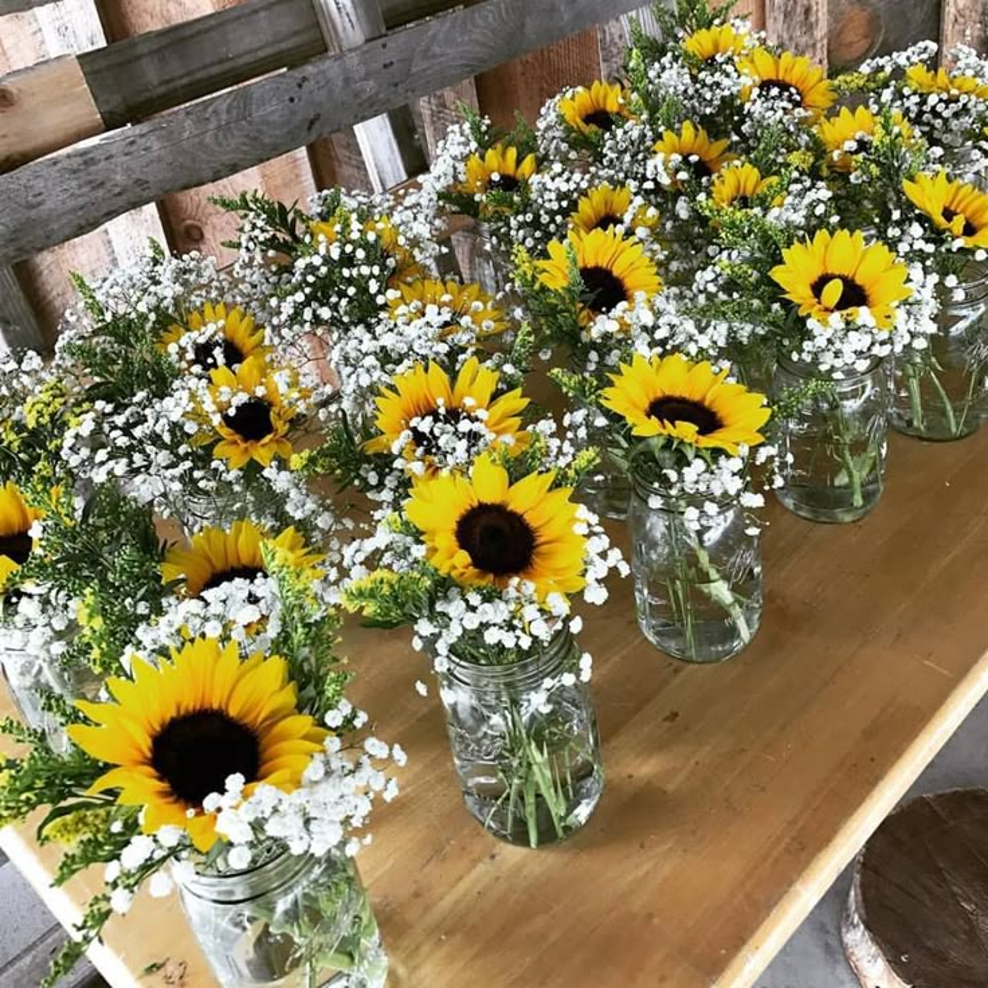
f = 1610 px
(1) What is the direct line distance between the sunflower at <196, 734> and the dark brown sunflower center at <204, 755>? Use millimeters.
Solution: ~12 mm
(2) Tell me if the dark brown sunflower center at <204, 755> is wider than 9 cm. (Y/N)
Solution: N
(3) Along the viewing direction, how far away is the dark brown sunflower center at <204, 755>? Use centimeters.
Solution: ~78.6 cm
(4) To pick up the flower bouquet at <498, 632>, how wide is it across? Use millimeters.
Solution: ~134 mm
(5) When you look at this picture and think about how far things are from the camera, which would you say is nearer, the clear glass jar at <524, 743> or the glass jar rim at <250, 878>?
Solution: the glass jar rim
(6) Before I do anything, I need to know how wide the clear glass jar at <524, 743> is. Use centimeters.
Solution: ~8.7 cm
